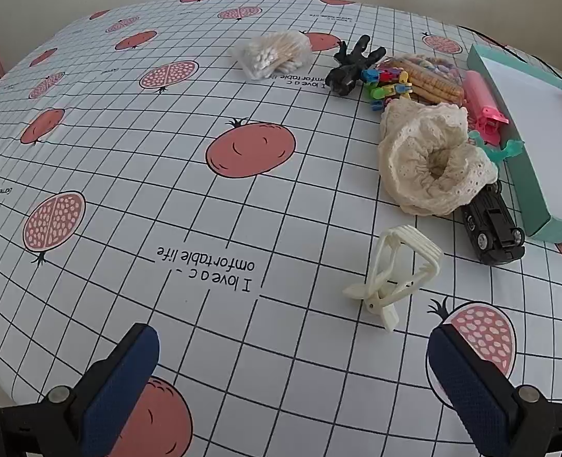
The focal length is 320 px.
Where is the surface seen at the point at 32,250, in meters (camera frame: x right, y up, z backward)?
(-0.207, -0.016, -0.204)

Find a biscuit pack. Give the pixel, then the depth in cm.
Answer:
(434, 79), 25.7 cm

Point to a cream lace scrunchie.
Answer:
(434,159)

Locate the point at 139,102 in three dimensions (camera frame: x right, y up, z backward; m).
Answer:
(-0.154, 0.137, -0.301)

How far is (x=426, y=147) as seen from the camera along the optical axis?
0.675 ft

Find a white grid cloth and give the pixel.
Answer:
[191,190]

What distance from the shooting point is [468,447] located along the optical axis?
12.2 cm

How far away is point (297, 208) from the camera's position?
0.700 ft

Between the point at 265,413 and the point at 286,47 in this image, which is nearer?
the point at 265,413

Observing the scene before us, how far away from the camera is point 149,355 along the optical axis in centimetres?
9.6

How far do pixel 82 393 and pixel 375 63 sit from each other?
376mm

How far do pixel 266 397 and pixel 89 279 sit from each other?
142 millimetres

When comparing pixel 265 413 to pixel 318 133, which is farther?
pixel 318 133

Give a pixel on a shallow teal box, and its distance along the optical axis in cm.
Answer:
[527,185], 19.5 cm

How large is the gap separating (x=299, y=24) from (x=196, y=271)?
39.4 cm

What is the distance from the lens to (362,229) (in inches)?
7.97

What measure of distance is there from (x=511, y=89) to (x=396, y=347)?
372 millimetres

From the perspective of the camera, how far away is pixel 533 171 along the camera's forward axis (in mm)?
185

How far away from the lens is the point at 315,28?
386 mm

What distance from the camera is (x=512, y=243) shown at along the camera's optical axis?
0.534 ft

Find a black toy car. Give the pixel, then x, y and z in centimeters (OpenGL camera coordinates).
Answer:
(493,229), at (13.4, 0.0, -16.9)

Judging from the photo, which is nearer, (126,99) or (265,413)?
(265,413)
